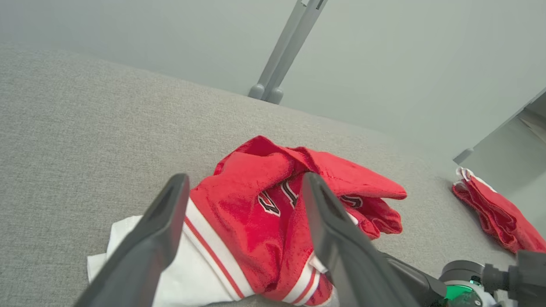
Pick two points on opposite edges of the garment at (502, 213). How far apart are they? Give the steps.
Actual size: about 6.3 cm
Endpoints: (487, 232), (512, 203)
Size in pixels = sqrt((512 - 487)^2 + (232 - 203)^2) = 38 px
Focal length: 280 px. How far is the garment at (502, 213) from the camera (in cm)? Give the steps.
Distance from the camera = focal length * actual size / size in pixels = 280 * 6.3 / 38 = 46.4 cm
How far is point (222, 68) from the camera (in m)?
0.747
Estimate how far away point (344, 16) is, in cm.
70.1
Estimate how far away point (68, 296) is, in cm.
19.3
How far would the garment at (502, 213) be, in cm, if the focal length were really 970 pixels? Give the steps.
Distance from the camera = focal length * actual size / size in pixels = 970 * 6.3 / 38 = 160.8 cm
